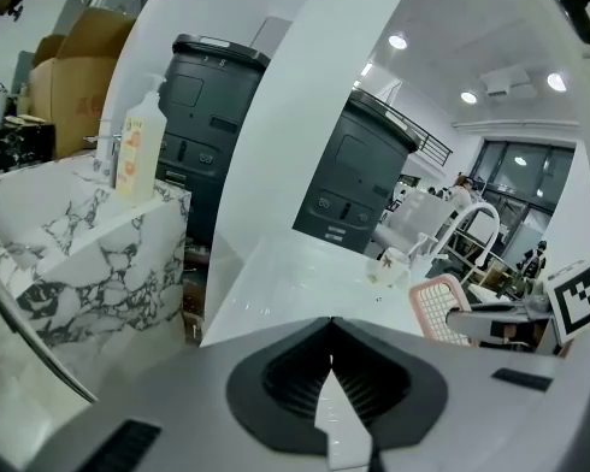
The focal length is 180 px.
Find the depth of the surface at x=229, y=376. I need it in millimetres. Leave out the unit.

56

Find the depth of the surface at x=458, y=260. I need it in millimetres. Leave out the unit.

2309

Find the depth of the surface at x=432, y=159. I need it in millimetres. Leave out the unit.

5129

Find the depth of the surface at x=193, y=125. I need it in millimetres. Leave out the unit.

670

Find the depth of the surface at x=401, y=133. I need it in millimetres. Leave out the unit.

642

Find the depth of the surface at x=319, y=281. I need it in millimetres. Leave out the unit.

409

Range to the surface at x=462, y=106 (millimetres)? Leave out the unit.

3540

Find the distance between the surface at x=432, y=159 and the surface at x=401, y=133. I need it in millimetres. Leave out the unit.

6761

